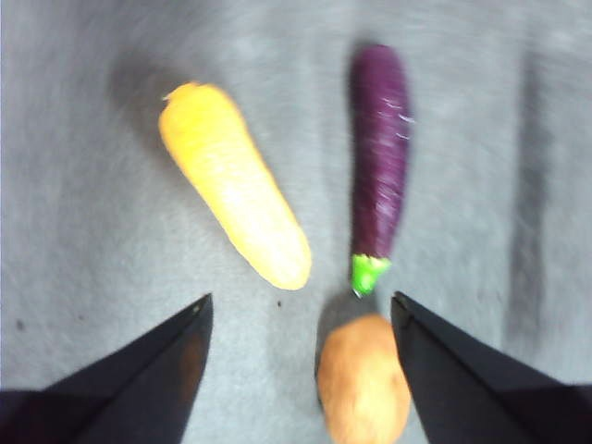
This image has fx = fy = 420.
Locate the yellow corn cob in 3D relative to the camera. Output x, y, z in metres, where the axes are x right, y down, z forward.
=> [-0.053, -0.048, 0.228]
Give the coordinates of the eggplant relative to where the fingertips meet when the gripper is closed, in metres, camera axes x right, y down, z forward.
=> [0.054, -0.095, 0.149]
